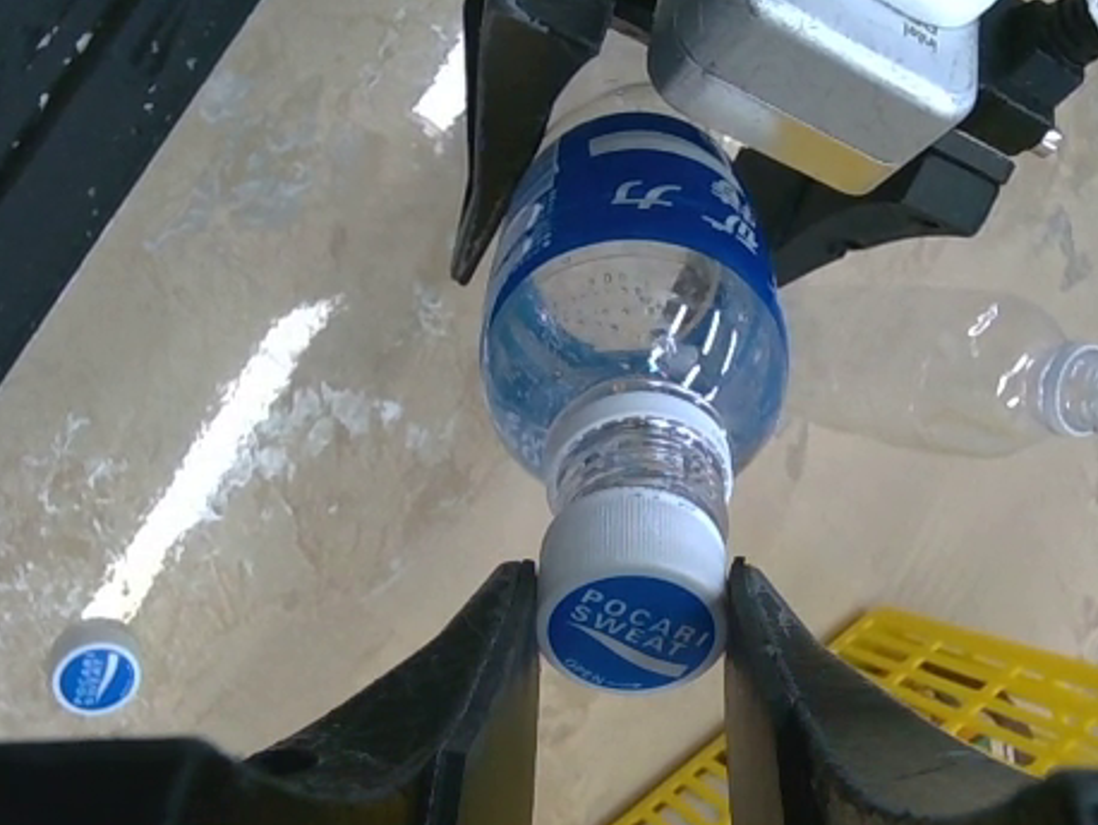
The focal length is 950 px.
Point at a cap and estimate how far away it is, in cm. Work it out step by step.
Position in the image: (99, 672)
Endpoints: (97, 619), (97, 713)
Apparent span = 713 - 619 = 94 px
Real span ≈ 3.5 cm
Depth = focal length * real span / apparent span = 950 * 3.5 / 94 = 35.4 cm
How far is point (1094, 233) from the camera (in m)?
0.61
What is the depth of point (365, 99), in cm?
36.6
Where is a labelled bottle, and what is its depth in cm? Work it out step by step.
Position in the image: (636, 339)
Endpoints: (494, 421), (786, 357)
Apparent span = sqrt((786 - 494)^2 + (421 - 357)^2) = 299 px
Real span ≈ 5.8 cm
Depth = focal length * real span / apparent span = 950 * 5.8 / 299 = 18.4 cm
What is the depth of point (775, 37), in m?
0.12
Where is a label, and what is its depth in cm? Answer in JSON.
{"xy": [631, 631], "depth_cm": 13.4}
